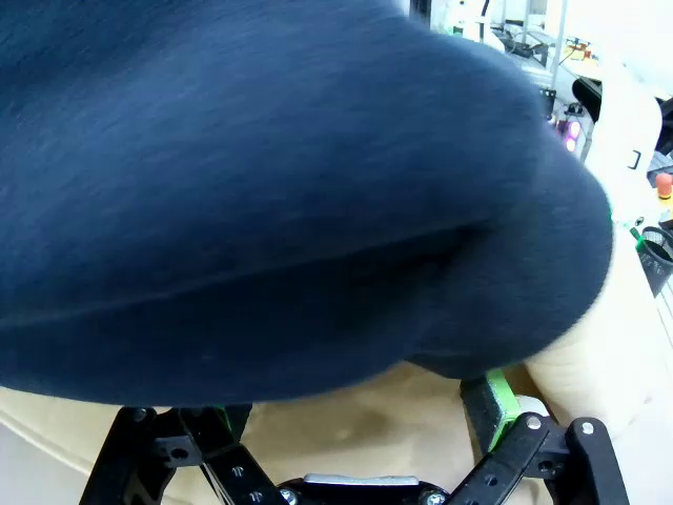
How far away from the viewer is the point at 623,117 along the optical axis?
1.408ft

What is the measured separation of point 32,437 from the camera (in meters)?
0.212

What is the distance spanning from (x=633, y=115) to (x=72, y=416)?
0.753 metres

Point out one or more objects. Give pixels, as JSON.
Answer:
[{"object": "dark sleeve", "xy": [273, 178]}]

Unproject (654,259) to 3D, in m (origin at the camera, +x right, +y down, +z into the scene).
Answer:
(0.449, 0.002, 0.408)

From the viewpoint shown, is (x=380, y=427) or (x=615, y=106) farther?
(x=615, y=106)

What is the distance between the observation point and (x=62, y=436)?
218mm

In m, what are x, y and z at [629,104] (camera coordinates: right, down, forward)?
(0.432, -0.227, 0.414)

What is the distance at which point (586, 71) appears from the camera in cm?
119.2

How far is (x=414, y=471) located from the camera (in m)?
0.214

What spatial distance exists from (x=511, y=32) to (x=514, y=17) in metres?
0.369

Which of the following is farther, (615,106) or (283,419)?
(615,106)

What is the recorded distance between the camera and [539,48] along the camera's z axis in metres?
1.442

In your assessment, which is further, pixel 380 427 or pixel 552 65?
pixel 552 65

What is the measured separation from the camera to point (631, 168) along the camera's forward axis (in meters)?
0.458

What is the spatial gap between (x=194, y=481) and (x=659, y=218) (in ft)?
2.484

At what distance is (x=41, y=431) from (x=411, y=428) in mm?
291

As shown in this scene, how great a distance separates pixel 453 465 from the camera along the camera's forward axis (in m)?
0.215
